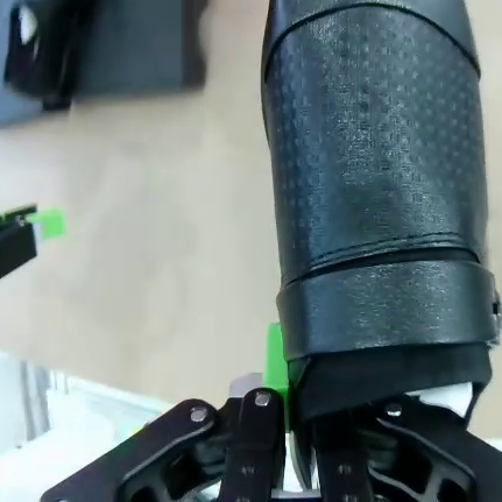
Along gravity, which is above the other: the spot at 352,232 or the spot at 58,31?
The spot at 352,232.
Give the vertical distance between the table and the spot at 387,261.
Around 14.4 inches.
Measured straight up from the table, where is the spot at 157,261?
Around 0.0 inches.
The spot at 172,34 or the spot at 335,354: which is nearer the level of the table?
The spot at 172,34.
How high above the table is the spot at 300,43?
Around 14.1 inches.
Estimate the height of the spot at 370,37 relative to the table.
Around 14.2 inches.
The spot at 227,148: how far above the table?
Around 0.0 inches.
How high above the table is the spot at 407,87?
Around 14.1 inches.
